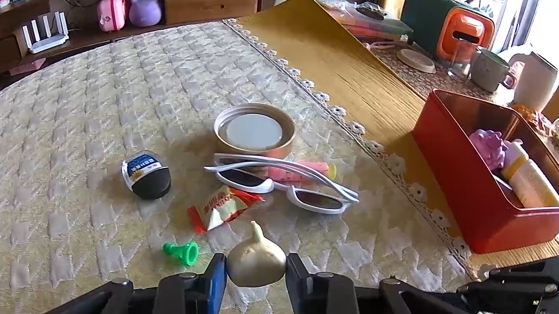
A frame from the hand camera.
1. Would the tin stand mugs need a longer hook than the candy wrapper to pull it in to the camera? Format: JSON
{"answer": "yes"}
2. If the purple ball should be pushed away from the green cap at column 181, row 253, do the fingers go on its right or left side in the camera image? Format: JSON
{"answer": "left"}
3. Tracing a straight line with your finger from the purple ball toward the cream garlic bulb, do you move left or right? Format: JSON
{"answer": "left"}
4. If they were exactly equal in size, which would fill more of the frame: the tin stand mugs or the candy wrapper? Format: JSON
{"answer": "the candy wrapper"}
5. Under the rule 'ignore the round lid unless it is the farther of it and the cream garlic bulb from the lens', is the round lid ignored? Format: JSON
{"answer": "no"}
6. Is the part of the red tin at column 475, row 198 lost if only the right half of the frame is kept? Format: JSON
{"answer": "no"}
